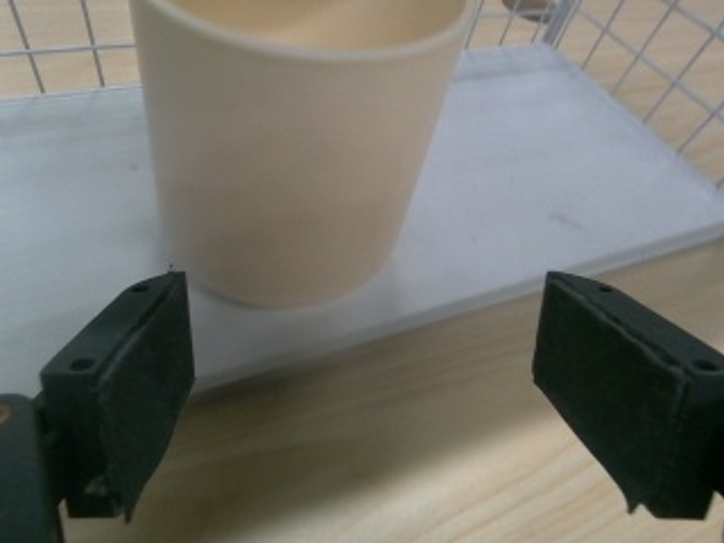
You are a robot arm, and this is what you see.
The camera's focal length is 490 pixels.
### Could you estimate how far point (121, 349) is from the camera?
Roughly 2.7 inches

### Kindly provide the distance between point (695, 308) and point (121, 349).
Roughly 9.3 inches

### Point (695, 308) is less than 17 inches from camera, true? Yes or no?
Yes

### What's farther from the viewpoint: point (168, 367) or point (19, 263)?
Point (19, 263)

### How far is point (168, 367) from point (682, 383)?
Roughly 3.1 inches

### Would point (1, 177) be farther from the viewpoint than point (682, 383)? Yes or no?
Yes

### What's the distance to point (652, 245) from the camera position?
Roughly 8.9 inches

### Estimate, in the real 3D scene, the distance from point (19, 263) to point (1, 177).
Roughly 1.8 inches

